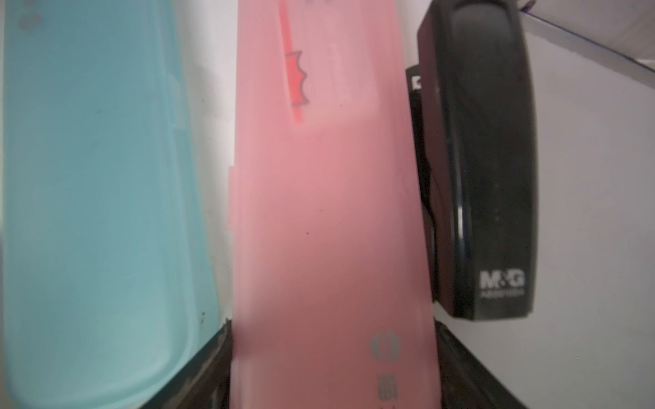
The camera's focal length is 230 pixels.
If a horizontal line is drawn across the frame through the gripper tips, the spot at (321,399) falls below it.
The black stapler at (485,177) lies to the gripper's right.
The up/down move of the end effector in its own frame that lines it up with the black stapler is 0.065 m up.
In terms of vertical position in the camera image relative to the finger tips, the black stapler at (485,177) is further up.
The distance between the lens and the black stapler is 0.065 m.
